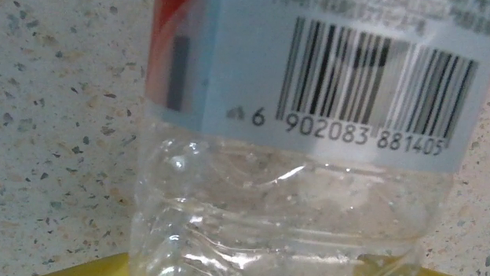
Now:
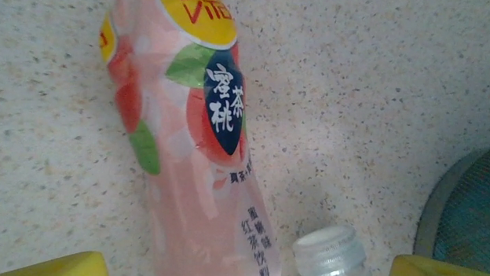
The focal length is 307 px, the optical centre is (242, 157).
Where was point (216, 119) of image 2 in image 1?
out of view
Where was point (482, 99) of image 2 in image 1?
out of view
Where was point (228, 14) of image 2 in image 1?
out of view
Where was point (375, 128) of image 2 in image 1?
out of view
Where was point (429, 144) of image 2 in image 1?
out of view
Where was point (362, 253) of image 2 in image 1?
out of view
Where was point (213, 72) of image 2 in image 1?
out of view
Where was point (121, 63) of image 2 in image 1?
out of view
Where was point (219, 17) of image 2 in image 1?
out of view
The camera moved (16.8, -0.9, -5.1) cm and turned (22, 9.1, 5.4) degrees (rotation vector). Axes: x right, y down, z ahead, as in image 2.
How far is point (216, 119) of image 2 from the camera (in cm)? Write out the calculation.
In image 1: out of view, so can't triangulate
Depth ≈ 14.1 cm
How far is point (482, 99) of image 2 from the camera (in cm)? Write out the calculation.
In image 1: out of view, so can't triangulate
Depth ≈ 26.3 cm
